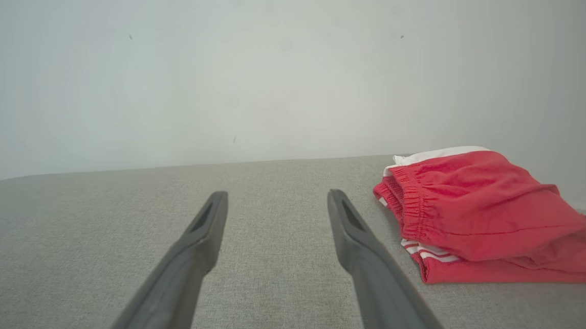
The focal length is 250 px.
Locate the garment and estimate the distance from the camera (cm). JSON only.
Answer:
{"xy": [480, 212], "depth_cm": 22.3}

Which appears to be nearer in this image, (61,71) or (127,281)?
(127,281)

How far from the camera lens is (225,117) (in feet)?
2.034

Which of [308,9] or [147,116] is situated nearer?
[308,9]

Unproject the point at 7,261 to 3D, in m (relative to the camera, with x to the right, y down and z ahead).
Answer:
(-0.334, 0.112, 0.258)

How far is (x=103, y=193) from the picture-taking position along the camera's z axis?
1.290 ft

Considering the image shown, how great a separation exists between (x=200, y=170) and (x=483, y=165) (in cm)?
42.2

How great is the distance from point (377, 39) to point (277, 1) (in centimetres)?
21.8

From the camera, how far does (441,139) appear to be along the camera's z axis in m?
0.638

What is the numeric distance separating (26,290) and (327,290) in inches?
12.04

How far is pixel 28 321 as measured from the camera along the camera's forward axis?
0.198 metres

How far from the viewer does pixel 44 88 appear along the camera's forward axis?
592 millimetres

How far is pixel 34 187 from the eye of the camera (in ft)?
1.444

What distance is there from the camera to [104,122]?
0.627m

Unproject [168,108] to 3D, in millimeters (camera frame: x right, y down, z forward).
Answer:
(-300, -135, 612)

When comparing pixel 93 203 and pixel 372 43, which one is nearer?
pixel 93 203

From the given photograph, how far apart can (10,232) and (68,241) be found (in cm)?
11.1

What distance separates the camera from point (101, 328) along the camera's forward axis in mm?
192
